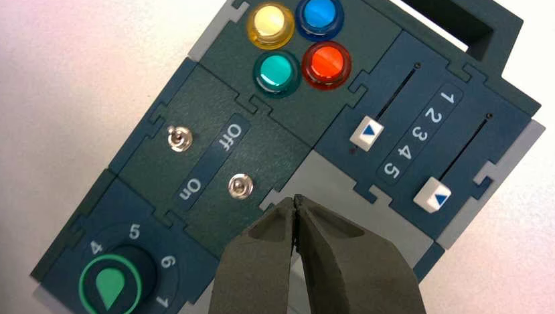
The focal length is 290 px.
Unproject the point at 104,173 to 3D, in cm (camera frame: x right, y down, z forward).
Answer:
(-12.4, 1.2, 20.4)

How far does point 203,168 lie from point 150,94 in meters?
0.14

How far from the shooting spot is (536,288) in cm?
25.8

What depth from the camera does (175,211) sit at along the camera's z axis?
198 millimetres

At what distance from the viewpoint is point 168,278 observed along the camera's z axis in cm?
19.8

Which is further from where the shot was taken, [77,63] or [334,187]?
[77,63]

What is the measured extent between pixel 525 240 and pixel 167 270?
311 mm

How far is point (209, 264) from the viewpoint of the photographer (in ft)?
0.64

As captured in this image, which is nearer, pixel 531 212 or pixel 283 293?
pixel 283 293

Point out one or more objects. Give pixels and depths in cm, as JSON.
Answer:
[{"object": "coloured buttons", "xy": [325, 63], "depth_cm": 18.2}]

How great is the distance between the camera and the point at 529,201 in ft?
0.85

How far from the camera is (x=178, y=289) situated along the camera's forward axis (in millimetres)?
198

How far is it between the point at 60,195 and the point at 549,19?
509 mm

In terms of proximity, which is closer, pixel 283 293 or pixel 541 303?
pixel 283 293

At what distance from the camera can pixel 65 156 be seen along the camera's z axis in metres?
0.30

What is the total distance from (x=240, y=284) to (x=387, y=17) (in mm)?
189

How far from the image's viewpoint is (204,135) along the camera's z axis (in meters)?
0.20

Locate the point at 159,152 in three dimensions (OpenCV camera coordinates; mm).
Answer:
(-83, -3, 200)
